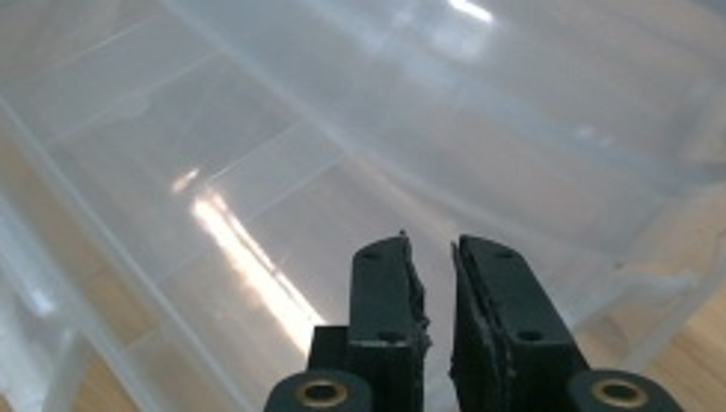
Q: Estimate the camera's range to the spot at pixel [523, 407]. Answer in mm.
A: About 76 millimeters from the camera.
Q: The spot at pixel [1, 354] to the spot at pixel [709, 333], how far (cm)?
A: Around 29.3 centimeters, point to point.
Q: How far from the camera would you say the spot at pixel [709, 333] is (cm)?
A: It's about 28.4 centimeters away.
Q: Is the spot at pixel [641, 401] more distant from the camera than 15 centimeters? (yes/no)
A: no
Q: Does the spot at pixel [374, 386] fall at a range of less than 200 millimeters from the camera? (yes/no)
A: yes
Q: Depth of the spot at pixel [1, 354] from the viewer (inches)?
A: Depth: 9.2 inches.
